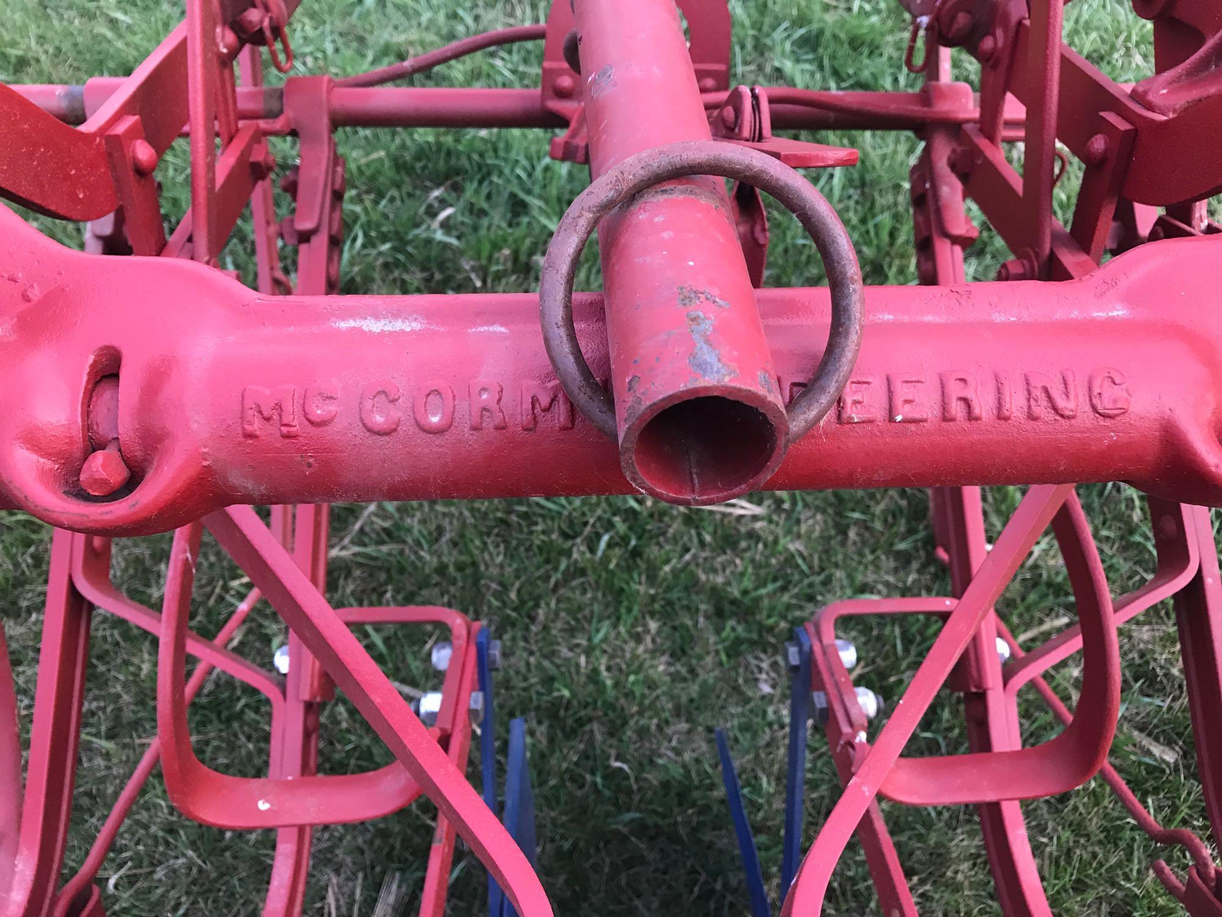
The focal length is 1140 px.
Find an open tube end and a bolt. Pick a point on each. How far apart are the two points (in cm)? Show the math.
Open tube end: at (704, 449), depth ≈ 35.9 cm
Bolt: at (861, 700), depth ≈ 66.1 cm
Difference across the image ≈ 18.4 cm
Depth difference = 66.1 - 35.9 = 30.2 cm
Straight-line distance = √(difference across the image² + depth difference²) = √(18.4² + 30.2²) = 35.4 cm
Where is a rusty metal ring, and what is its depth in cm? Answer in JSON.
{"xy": [683, 167], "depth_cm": 34.4}
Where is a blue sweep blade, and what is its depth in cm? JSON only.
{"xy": [795, 762], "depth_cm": 69.6}
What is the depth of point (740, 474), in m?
0.35
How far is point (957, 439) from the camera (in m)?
0.40
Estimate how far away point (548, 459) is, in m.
0.40
